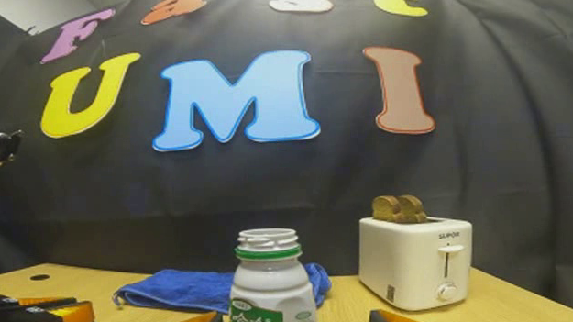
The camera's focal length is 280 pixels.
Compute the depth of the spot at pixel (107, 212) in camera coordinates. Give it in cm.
59.5 cm.
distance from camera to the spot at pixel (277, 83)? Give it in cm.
59.4 cm.
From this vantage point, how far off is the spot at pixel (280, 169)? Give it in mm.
570 mm.
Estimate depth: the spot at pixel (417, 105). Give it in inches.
22.9 in.
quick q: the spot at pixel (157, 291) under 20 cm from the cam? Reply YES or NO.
NO.
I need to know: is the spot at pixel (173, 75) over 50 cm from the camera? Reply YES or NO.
YES.
